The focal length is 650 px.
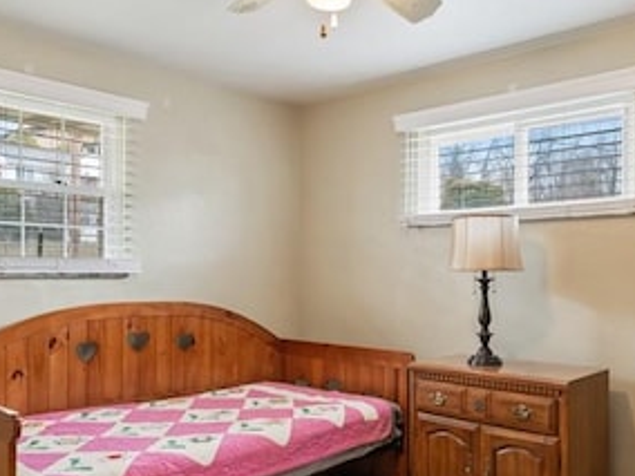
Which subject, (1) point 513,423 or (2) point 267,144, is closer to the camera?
(1) point 513,423

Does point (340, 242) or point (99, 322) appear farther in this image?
point (340, 242)

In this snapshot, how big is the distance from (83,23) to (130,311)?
4.77ft

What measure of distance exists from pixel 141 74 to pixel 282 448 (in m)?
2.18

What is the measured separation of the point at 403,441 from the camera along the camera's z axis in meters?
3.43

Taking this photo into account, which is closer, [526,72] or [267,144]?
[526,72]

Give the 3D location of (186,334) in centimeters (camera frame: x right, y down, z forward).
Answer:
(-74, 56, 374)

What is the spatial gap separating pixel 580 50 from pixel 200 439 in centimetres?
254

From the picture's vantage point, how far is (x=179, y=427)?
2.91 m

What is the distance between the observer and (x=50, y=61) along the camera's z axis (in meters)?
3.32

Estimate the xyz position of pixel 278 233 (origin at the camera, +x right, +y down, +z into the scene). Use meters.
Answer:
(-0.26, -0.02, 4.37)

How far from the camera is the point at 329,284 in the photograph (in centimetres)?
427

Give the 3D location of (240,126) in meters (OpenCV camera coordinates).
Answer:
(-0.48, -0.70, 4.17)

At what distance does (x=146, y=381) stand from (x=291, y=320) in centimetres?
118

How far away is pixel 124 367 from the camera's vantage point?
346 cm

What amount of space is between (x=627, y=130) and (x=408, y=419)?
5.73ft

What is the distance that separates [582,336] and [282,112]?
244 centimetres

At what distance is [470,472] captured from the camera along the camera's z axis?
283 centimetres

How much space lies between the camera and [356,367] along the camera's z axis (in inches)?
146

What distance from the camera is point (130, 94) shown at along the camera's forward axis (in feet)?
11.9

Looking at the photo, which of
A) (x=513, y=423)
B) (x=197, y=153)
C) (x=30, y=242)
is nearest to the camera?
(x=513, y=423)

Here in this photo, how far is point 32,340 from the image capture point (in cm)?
313

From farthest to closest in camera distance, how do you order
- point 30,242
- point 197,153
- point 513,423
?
1. point 197,153
2. point 30,242
3. point 513,423
